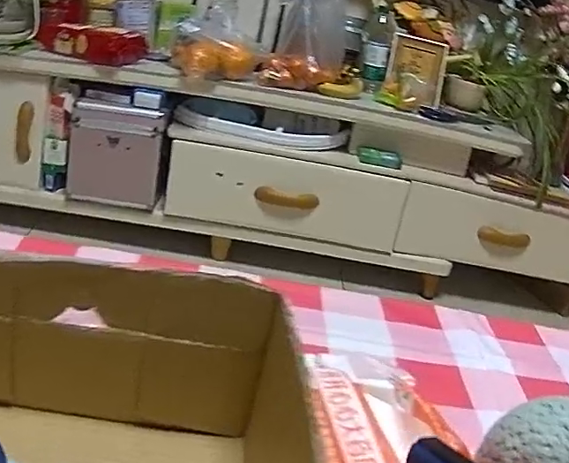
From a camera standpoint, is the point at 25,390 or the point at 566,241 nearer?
the point at 25,390

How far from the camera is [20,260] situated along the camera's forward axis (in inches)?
12.09

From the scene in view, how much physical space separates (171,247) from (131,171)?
0.207 metres

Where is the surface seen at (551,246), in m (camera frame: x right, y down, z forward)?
(0.635, 0.025, 1.472)

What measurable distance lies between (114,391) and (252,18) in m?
1.369

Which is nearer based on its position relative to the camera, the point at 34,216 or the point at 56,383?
the point at 56,383

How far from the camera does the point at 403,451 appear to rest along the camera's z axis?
269mm

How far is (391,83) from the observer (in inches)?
56.39

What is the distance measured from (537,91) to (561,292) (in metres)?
0.504

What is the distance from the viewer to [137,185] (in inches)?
54.67

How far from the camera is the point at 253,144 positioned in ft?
4.525

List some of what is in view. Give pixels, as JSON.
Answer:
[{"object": "open cardboard box", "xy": [266, 379]}]

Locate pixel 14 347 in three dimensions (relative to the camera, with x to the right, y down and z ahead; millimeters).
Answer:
(-142, 60, 324)

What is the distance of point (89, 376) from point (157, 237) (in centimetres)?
117.0

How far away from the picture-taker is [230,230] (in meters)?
1.435

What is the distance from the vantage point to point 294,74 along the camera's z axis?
1.362 metres

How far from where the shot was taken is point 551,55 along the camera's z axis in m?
1.472

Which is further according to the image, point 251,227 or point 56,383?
point 251,227
